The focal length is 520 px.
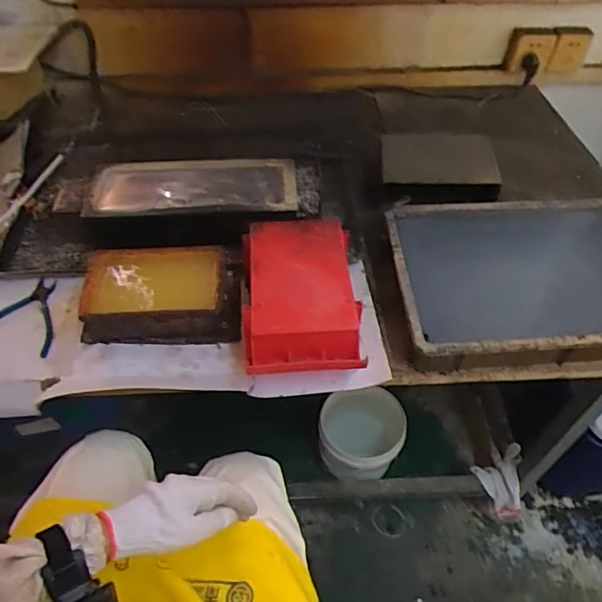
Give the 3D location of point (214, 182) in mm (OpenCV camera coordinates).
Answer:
(-145, -200, 871)

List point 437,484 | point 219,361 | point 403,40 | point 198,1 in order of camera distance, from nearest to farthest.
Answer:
point 219,361 → point 198,1 → point 403,40 → point 437,484

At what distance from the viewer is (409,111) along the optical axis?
124.0 cm

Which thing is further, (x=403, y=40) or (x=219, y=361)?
(x=403, y=40)

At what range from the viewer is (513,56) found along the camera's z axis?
1221 mm

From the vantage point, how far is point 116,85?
1.206 metres

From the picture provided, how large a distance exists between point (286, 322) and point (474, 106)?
859mm

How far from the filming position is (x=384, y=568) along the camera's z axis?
133.3 cm

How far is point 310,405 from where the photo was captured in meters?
1.332

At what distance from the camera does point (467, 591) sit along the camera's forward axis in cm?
132.0

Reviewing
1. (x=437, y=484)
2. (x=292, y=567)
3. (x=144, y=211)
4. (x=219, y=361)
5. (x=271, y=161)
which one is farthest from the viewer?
(x=437, y=484)

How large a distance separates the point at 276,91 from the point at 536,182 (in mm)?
622

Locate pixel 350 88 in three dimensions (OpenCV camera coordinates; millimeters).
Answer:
(120, -519, 1265)

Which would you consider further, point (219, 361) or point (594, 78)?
point (594, 78)

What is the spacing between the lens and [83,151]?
1.081 metres

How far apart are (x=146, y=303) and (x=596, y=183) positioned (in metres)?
0.931

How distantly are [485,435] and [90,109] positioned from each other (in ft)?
4.494

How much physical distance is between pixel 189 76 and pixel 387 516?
1221 mm

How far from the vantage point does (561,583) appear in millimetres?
1316

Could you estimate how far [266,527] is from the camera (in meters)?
0.632

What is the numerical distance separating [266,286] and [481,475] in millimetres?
928

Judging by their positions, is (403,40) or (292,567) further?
(403,40)

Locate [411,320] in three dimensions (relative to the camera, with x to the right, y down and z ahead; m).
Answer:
(0.157, 0.028, 0.735)
